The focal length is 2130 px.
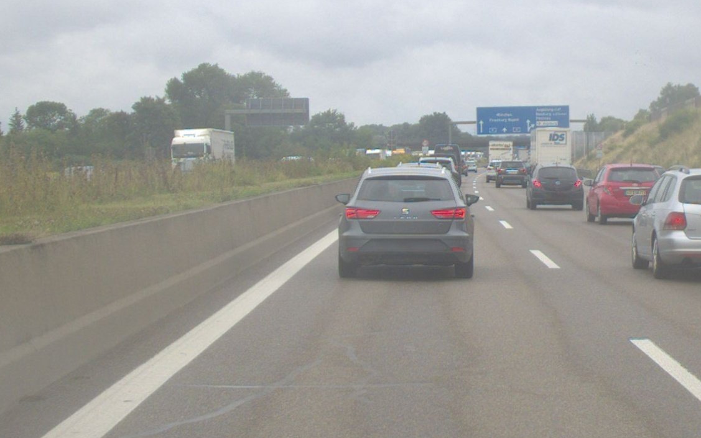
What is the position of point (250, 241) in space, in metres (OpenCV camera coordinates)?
(-1.31, 0.29, 28.09)

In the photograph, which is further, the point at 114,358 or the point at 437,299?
the point at 437,299

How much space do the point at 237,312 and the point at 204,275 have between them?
1647 millimetres

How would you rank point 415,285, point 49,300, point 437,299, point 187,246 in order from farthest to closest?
point 415,285 > point 437,299 > point 187,246 > point 49,300

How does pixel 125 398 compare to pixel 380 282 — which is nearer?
pixel 125 398

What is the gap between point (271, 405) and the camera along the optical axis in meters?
13.2

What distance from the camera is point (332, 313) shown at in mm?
21210

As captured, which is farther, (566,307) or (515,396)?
(566,307)

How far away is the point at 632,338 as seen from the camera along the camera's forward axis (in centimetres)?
1837

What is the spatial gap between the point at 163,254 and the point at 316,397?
244 inches

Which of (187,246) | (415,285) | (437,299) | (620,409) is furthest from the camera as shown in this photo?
(415,285)

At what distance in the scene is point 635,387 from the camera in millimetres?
14509

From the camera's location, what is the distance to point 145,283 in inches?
730

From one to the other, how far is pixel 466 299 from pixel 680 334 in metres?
4.71

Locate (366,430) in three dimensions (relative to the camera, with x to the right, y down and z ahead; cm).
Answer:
(9, 120, 1221)

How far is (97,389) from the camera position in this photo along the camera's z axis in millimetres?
14024

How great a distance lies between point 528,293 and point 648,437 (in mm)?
12980

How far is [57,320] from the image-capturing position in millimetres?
14326

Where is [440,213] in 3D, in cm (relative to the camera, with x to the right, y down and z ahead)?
(107, -6, 2527)

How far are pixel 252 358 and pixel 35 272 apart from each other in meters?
2.86

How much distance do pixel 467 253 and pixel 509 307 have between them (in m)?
2.75

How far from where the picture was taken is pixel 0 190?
23610 mm

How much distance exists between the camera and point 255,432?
1206cm
